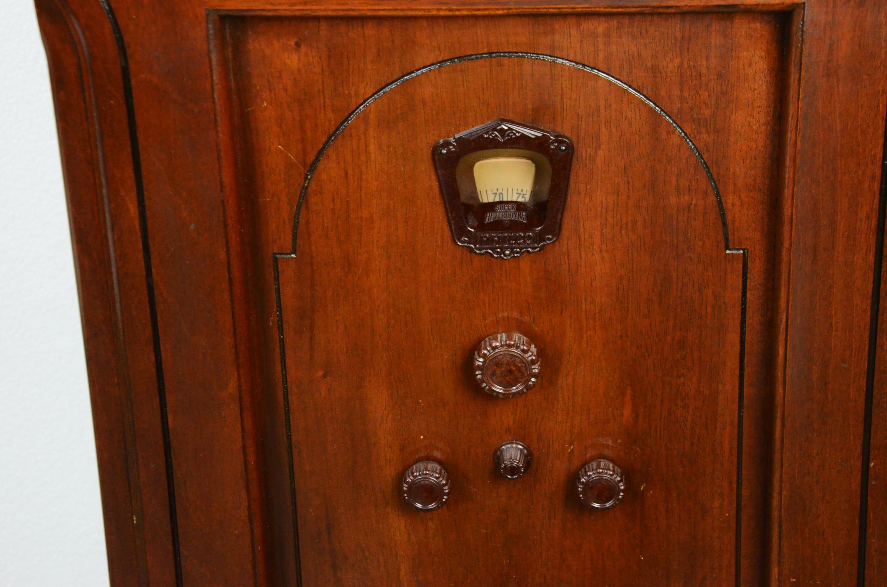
**Question:** Depth reading at the brown marbled knob cap seen at <507, 364>? (Unit: meters) No need to be exact. Reply in plain English.
**Answer:** Roughly 0.81 meters.

**Question:** Do you know how wide the brown marbled knob cap seen at <507, 364> is? (Unit: meters) No need to be exact. Reply in plain English.
**Answer:** The brown marbled knob cap seen at <507, 364>: about 0.05 meters.

**Question:** Determine the physical width of the embossed nameplate. (Unit: meters) No need to be exact. Reply in plain English.
**Answer:** 0.10 meters or so.

